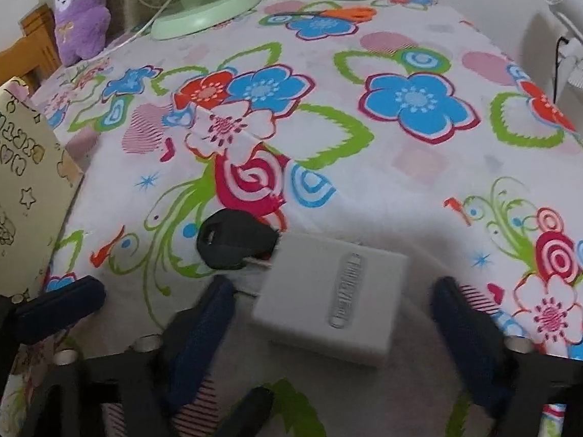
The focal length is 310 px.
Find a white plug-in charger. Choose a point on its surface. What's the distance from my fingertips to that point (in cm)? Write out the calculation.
Where the fingertips would meet: pixel (335, 285), depth ≈ 12.9 cm
White plug-in charger: pixel (328, 296), depth ≈ 10.1 cm
Ahead = object depth - fingertip depth = 10.1 - 12.9 = -2.8 cm
Right of the fingertips ≈ -0.3 cm
Down from the fingertips ≈ -0.4 cm
Total distance = √(ahead² + right² + down²) = √((-2.8)² + (-0.3)² + (-0.4)²) = 2.8 cm
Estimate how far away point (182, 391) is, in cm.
6.2
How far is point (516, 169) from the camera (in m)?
0.157
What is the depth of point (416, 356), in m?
0.103
